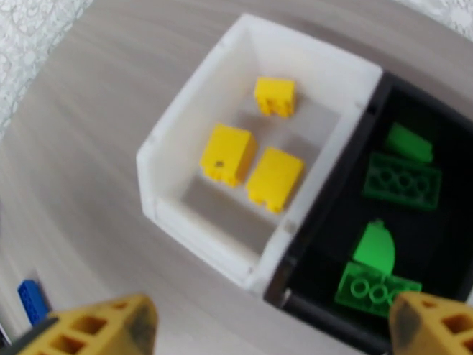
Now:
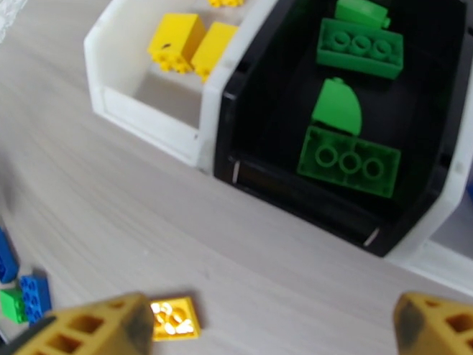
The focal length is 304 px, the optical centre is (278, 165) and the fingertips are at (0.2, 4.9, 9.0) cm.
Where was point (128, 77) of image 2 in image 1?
[177, 183]
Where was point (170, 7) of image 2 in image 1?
[219, 112]
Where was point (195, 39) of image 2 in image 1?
[248, 156]
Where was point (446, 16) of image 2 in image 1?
out of view
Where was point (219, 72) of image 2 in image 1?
[281, 235]
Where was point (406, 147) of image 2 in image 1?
[427, 278]
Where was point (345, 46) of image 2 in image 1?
[389, 182]
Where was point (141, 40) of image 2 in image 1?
[191, 148]
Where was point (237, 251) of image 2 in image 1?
[274, 349]
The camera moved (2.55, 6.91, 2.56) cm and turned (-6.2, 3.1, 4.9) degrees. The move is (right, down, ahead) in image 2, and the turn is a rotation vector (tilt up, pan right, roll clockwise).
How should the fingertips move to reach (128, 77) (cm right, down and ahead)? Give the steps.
Same point in image 1: (177, 183)
Lens distortion: too large to triangulate
Estimated depth ≈ 21.9 cm
Right of the camera ≈ -12.4 cm
Down from the camera ≈ -7.3 cm
Offset = (right, down, depth) − fingertips = (-12.4, -7.3, 21.9) − (0.2, 4.9, 9.0) = (-12.6, -12.2, 12.9) cm
Between the fingers? no
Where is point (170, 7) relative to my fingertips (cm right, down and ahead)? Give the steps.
Same point in image 1: (219, 112)
Lens distortion: too large to triangulate
Estimated depth ≈ 22.1 cm
Right of the camera ≈ -9.3 cm
Down from the camera ≈ -13.6 cm
Offset = (right, down, depth) − fingertips = (-9.3, -13.6, 22.1) − (0.2, 4.9, 9.0) = (-9.5, -18.5, 13.1) cm
Between the fingers? no
